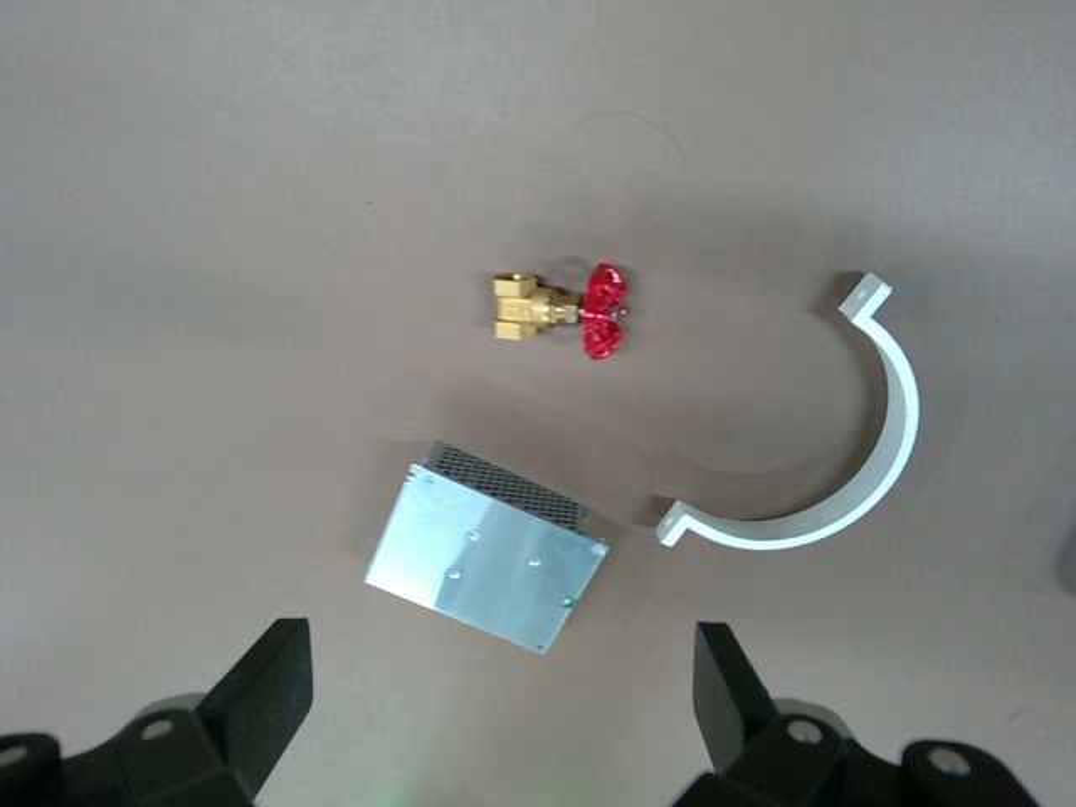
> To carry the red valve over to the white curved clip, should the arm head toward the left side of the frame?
no
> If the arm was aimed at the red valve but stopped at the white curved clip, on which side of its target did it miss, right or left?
right
